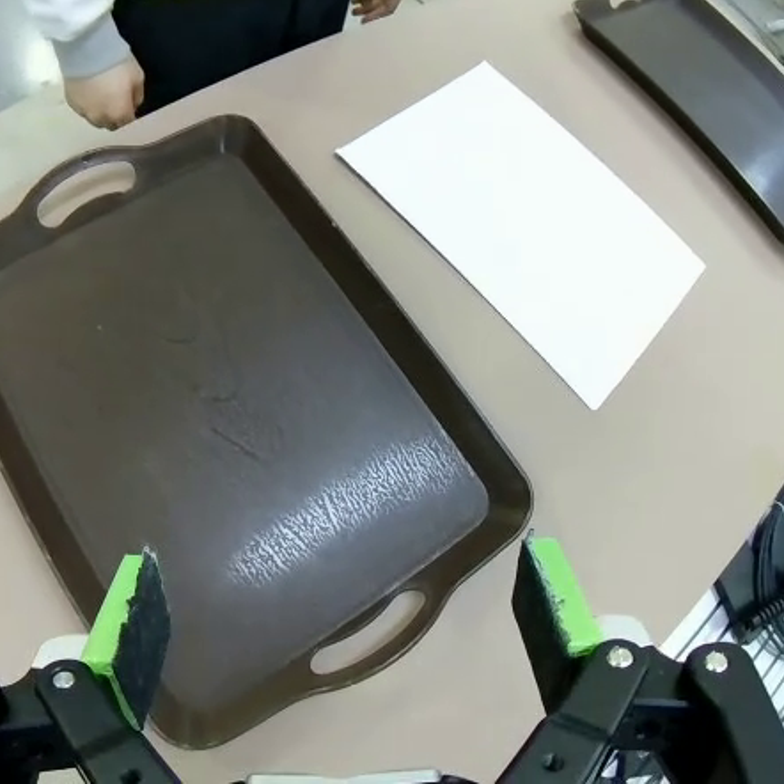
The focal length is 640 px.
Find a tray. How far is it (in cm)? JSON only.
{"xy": [199, 384], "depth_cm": 43.3}
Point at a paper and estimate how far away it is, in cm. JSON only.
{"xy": [506, 194], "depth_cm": 52.9}
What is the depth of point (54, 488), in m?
0.396
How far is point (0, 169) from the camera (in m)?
1.553
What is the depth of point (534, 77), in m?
0.592
